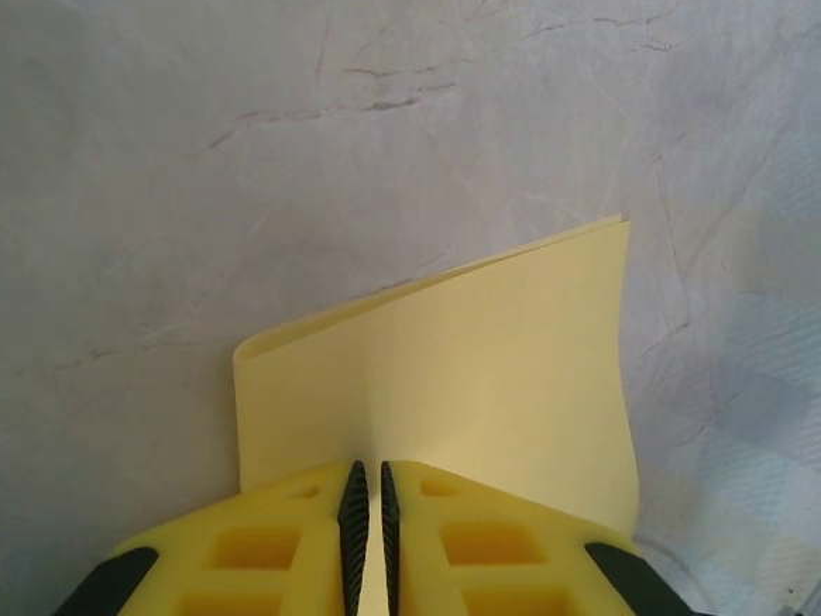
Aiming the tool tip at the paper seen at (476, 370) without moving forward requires 0.02 m to the right and 0.01 m up.
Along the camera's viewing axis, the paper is 0.11 m out.
